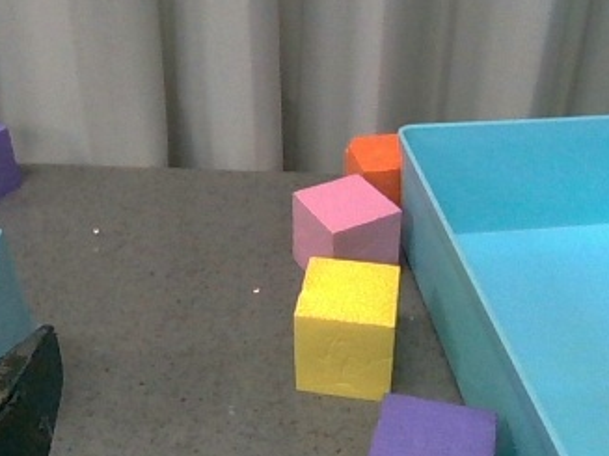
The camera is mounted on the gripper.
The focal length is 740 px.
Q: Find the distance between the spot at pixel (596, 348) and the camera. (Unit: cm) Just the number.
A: 50.8
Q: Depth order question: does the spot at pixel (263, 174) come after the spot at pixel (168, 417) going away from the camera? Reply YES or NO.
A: YES
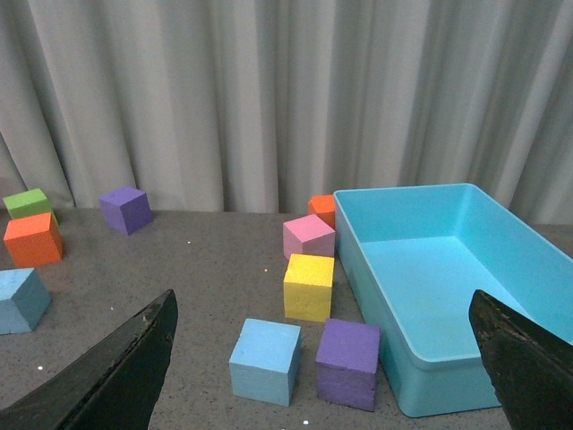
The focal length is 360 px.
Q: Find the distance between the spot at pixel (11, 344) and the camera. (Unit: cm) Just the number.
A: 43.9
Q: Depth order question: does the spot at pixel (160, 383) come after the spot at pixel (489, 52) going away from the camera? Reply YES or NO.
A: NO
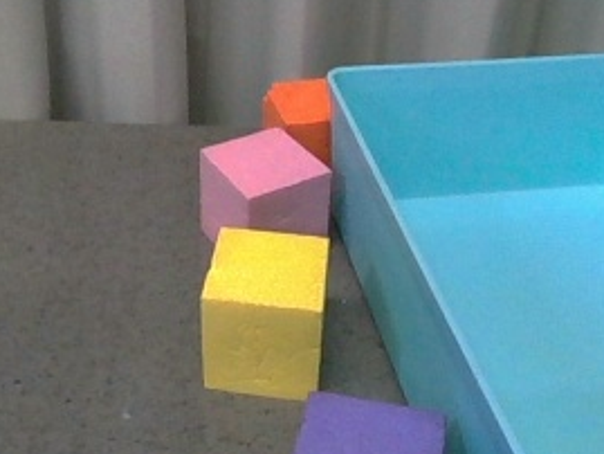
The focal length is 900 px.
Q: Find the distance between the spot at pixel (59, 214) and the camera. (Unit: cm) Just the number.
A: 59.4
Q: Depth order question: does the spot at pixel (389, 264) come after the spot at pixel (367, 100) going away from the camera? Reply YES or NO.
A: NO
